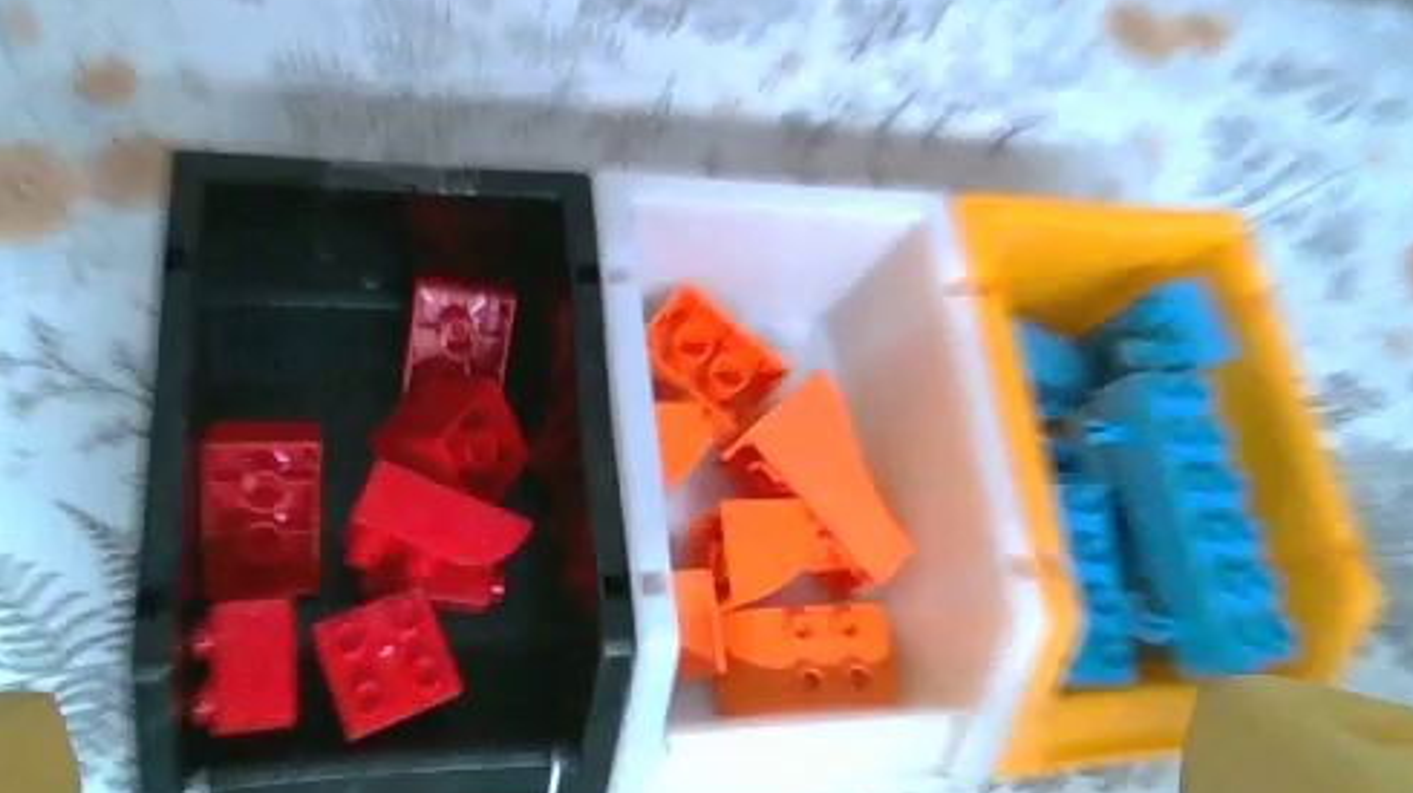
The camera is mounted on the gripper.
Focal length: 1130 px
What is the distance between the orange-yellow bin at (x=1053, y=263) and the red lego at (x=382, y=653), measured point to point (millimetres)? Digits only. 261
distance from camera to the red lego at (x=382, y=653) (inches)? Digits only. 11.9
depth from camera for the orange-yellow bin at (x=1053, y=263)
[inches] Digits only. 15.5
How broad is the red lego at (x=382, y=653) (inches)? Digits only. 1.2
